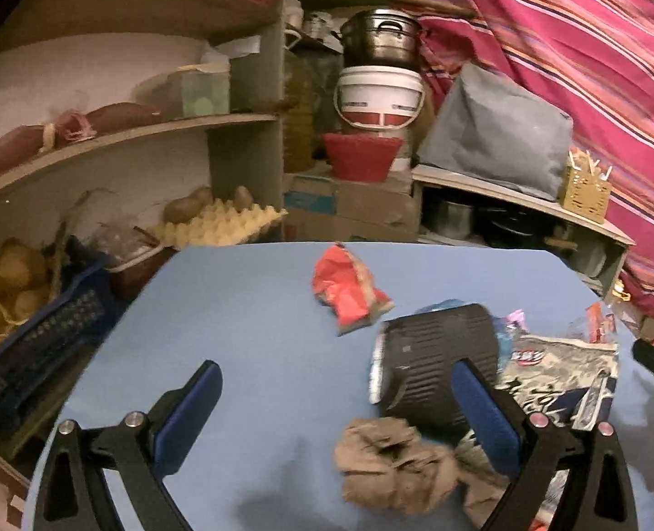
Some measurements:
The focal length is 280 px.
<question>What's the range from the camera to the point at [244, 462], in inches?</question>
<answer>6.1 inches</answer>
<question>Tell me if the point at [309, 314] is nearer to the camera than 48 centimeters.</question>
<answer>yes</answer>
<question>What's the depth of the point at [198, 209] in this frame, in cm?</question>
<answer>69.6 centimeters</answer>
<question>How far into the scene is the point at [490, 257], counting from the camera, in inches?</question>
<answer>16.4 inches</answer>
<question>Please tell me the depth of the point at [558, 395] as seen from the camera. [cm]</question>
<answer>10.9 centimeters</answer>
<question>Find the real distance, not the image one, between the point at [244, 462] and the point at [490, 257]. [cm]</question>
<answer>45.0 centimeters</answer>
